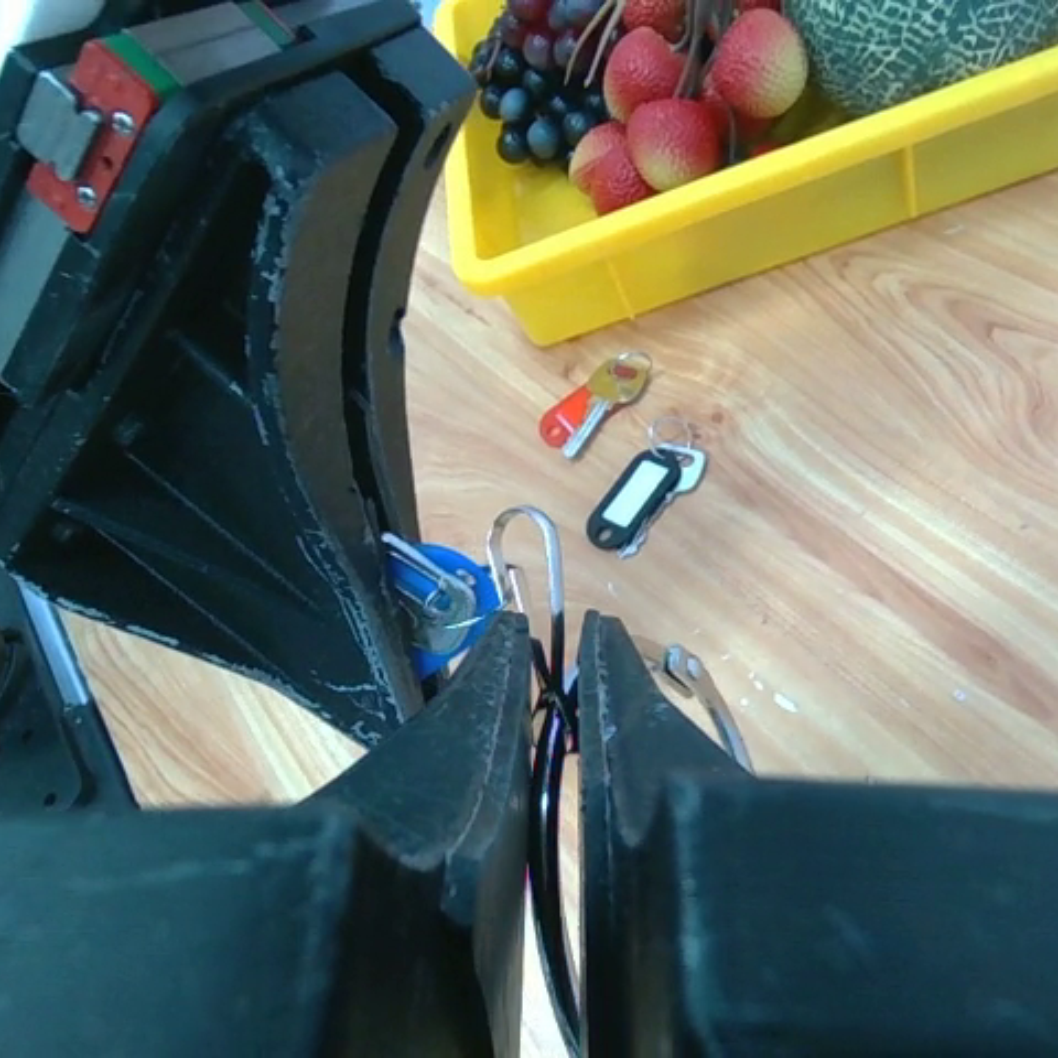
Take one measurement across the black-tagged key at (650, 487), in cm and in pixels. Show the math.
Physical span ≈ 5.6 cm
Edges: (595, 546), (690, 445)
Span in pixels = √((690 − 595)² + (546 − 445)²) = 139 px
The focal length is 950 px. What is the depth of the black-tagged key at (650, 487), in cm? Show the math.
Depth = focal length × physical span / span in pixels = 950 × 5.6 / 139 = 38.3 cm
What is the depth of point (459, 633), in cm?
16.8
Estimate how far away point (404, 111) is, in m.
0.120
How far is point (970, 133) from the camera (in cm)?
36.4
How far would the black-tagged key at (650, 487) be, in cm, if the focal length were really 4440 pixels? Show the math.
Depth = focal length × physical span / span in pixels = 4440 × 5.6 / 139 = 178.9 cm
